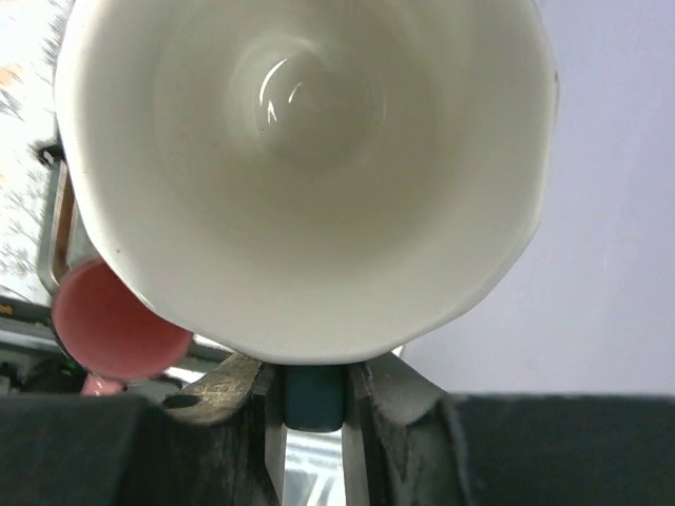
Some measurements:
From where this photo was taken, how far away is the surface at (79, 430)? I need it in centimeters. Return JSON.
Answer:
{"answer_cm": 3.1}
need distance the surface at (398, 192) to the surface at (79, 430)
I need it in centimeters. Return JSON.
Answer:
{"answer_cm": 8.4}
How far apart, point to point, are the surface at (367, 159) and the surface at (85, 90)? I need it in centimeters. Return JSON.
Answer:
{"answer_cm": 6.3}
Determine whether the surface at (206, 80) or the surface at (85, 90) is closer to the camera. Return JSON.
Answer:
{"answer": "surface at (85, 90)"}
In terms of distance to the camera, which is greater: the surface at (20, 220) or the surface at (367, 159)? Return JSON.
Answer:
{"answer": "surface at (20, 220)"}
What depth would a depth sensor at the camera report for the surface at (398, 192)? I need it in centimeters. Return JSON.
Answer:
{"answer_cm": 10.5}
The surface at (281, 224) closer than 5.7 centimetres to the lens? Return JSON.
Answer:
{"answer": false}
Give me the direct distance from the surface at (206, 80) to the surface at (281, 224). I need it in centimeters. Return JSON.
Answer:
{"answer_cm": 3.5}
